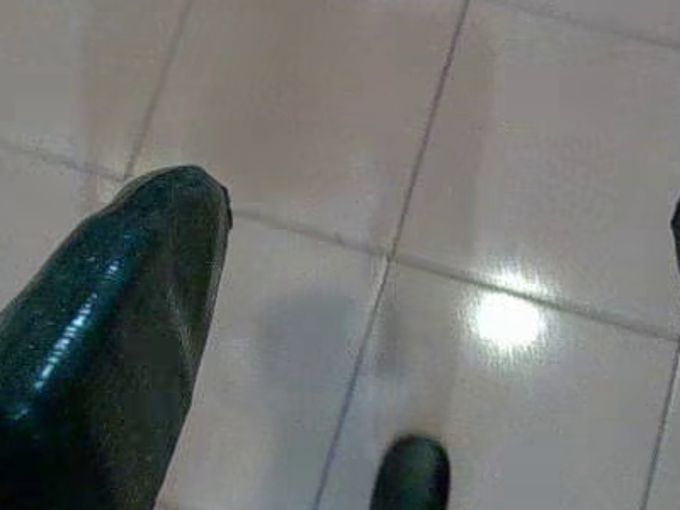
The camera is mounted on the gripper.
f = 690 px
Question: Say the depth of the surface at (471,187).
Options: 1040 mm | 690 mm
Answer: 690 mm

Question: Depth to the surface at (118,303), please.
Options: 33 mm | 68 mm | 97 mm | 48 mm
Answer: 68 mm

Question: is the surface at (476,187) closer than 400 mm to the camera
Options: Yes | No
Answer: No

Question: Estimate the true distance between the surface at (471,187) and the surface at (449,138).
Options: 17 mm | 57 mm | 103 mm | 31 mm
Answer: 57 mm

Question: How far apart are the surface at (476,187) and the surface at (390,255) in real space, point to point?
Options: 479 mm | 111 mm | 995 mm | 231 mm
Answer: 111 mm

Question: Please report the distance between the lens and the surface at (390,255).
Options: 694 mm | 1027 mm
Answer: 694 mm

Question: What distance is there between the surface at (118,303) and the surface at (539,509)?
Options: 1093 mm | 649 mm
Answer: 649 mm

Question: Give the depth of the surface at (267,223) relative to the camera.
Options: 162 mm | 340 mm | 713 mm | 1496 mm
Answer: 713 mm

